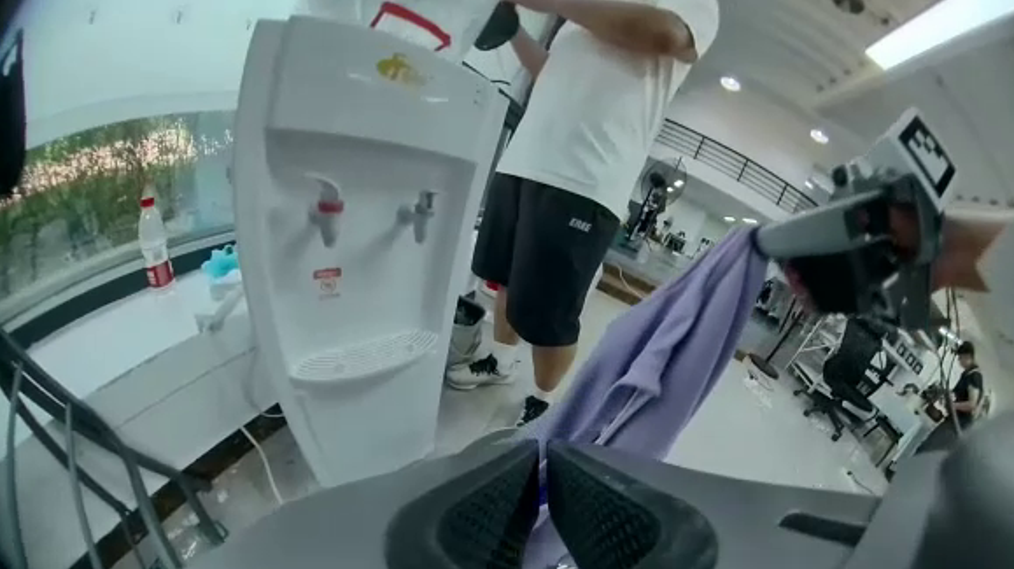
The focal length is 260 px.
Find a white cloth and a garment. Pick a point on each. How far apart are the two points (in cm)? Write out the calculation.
White cloth: pixel (599, 98), depth ≈ 43.8 cm
Garment: pixel (545, 238), depth ≈ 54.0 cm
Offset across the image ≈ 29.7 cm
Depth offset = 54.0 - 43.8 = 10.2 cm
Total distance = √(offset across the image² + depth offset²) = √(29.7² + 10.2²) = 31.4 cm
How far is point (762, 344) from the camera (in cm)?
251.8
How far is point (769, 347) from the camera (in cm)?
250.7
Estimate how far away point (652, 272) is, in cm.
284.9
